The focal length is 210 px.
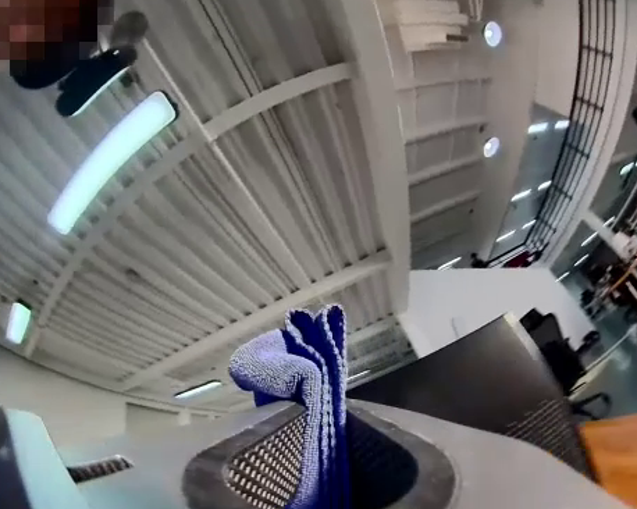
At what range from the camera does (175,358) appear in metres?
2.727

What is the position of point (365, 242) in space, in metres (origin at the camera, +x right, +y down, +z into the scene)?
(0.550, -0.148, 2.477)

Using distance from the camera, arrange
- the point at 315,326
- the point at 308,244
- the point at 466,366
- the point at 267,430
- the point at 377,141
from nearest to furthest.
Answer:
the point at 267,430, the point at 315,326, the point at 466,366, the point at 377,141, the point at 308,244

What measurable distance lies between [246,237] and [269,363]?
79.28 inches

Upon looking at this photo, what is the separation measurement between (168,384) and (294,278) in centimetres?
356.8

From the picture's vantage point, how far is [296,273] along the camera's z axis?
8.149 feet

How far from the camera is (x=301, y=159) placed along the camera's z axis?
167.9cm

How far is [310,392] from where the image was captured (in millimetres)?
73

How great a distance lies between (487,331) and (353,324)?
3857mm

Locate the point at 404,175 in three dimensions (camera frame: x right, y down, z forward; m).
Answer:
(0.708, -0.681, 1.696)

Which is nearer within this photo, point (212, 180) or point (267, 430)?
point (267, 430)

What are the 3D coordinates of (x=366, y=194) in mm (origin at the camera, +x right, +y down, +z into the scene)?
(467, -606, 2060)

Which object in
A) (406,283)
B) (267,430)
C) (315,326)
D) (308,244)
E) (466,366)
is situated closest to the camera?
(267,430)

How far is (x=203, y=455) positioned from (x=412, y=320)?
160.78 inches

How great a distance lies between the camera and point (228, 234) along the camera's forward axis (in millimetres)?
1895

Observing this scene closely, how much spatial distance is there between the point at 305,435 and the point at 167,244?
2.182m

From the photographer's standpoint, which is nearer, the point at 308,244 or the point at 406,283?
the point at 308,244

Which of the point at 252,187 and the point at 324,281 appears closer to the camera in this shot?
the point at 252,187

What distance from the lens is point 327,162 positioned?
175.7cm

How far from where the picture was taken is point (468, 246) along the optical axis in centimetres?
608.1

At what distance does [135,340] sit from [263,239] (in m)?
2.529

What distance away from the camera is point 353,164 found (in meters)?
1.831

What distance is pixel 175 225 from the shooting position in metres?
1.668
